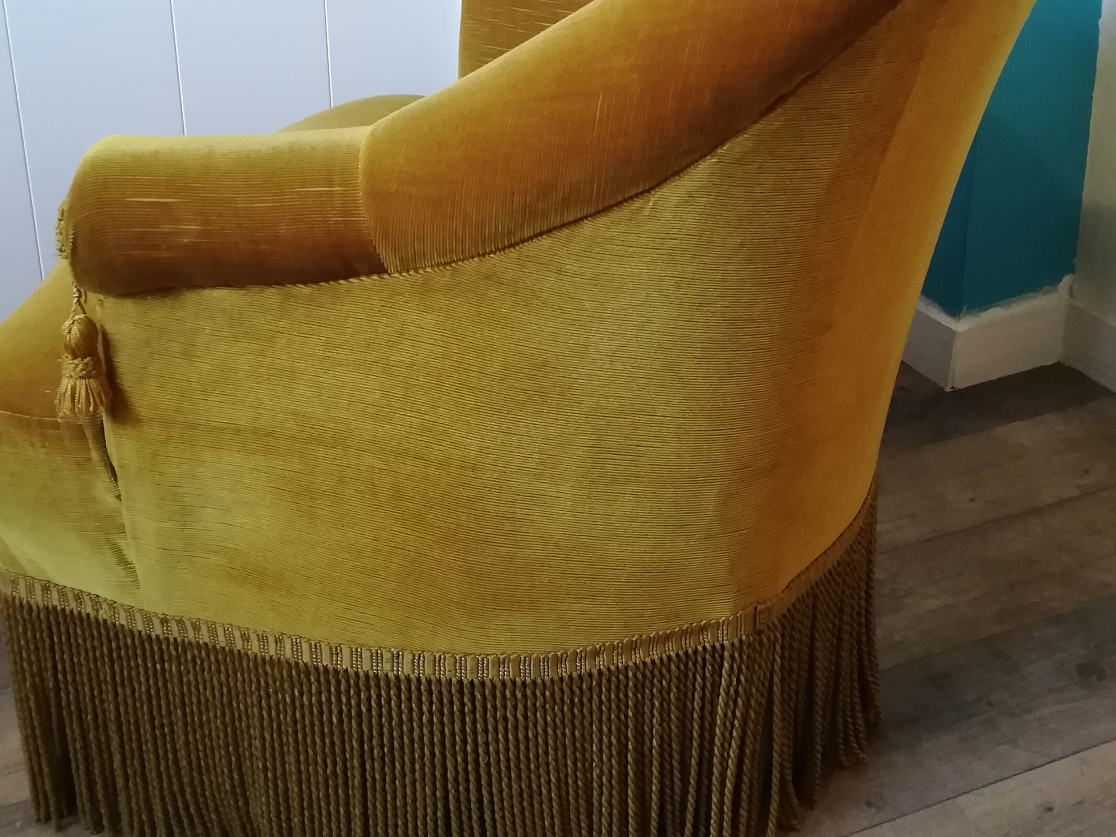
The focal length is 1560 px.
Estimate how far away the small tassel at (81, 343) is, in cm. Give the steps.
Edge pixels: (74, 283), (63, 418)
Actual span ~ 7.5 cm
Span in the image = sqrt((74 - 63)**2 + (418 - 283)**2) = 135 px
Distance = focal length * actual span / span in the image = 1560 * 7.5 / 135 = 86.7 cm
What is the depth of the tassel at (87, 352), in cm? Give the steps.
Edge pixels: (80, 288), (68, 418)
Actual span ~ 7.2 cm
Span in the image = sqrt((80 - 68)**2 + (418 - 288)**2) = 131 px
Distance = focal length * actual span / span in the image = 1560 * 7.2 / 131 = 85.7 cm
